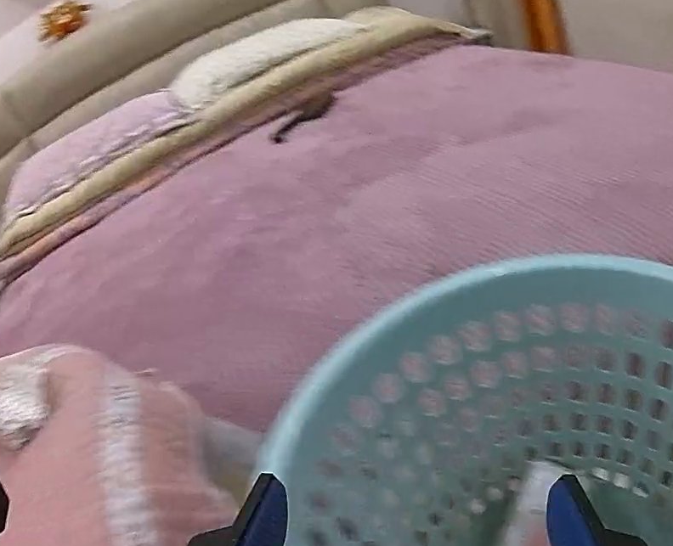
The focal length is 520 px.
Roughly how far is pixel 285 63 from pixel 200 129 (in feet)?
1.183

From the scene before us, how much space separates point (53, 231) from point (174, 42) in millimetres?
948

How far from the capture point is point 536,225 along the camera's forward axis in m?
0.623

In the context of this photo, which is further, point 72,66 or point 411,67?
point 72,66

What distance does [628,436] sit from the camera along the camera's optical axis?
0.984 ft

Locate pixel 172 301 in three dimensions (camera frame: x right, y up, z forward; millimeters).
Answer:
(-264, -37, 812)

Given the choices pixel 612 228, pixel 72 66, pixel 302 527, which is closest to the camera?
pixel 302 527

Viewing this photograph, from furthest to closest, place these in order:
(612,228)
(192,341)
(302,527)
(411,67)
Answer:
(411,67)
(192,341)
(612,228)
(302,527)

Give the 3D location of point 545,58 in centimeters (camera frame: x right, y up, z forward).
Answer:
(53.3, 60.6, 126.4)

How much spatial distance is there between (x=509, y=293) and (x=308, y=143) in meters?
1.002

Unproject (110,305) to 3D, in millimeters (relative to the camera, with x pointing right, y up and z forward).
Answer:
(-420, -45, 907)

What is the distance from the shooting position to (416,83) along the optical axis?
137.3 cm

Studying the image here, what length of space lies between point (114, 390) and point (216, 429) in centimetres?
9.1

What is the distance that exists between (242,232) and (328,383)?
68.2 centimetres

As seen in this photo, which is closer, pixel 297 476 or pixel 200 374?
pixel 297 476

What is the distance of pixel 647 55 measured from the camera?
63.14 inches

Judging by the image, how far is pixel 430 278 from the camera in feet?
1.987

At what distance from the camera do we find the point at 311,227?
0.830m

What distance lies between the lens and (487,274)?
289 mm

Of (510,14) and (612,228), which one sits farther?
(510,14)

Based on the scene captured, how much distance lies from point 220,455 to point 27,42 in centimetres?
226.0

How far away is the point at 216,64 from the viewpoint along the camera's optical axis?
66.95 inches

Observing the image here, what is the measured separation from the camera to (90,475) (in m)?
0.249
